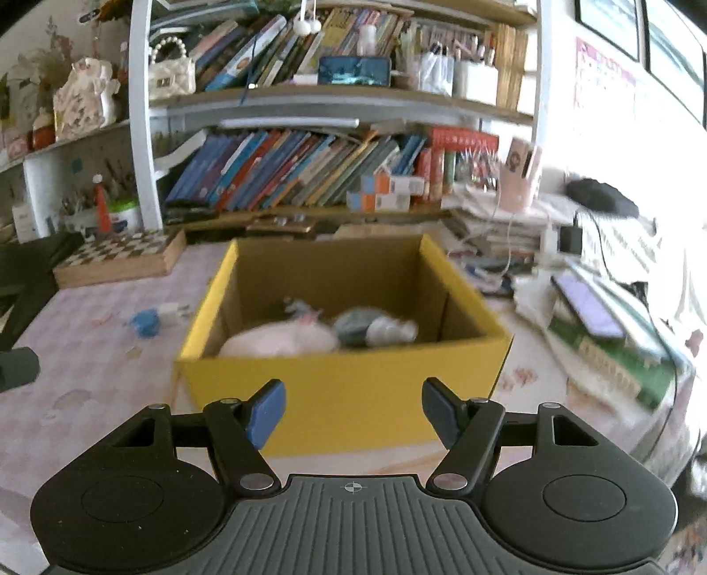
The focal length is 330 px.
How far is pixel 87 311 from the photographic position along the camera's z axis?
42.3 cm

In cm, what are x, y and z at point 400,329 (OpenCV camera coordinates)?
(4.0, 2.0, 29.0)

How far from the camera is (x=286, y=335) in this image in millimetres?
259

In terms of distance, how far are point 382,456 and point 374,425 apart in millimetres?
40

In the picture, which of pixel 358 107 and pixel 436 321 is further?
pixel 358 107

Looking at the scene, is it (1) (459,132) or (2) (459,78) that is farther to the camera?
(1) (459,132)

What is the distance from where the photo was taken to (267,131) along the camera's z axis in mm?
652

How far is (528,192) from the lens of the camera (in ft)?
2.029

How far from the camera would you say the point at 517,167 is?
597mm

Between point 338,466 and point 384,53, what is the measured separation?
2.552 feet

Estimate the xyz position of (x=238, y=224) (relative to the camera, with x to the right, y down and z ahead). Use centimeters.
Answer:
(-25.8, -18.0, 68.1)

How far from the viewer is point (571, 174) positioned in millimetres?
1084

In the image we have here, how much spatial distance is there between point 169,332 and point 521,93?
0.966 metres

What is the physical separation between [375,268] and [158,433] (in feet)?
1.174

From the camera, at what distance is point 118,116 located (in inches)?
19.62

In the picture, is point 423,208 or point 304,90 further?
point 423,208

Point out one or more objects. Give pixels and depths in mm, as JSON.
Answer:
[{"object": "phone", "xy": [587, 304], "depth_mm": 394}, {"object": "small white block", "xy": [175, 310], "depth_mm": 400}, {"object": "pink plush toy", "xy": [283, 338], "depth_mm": 256}, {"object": "yellow cardboard box", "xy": [335, 393], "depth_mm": 221}]

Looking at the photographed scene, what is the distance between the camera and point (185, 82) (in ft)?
1.600
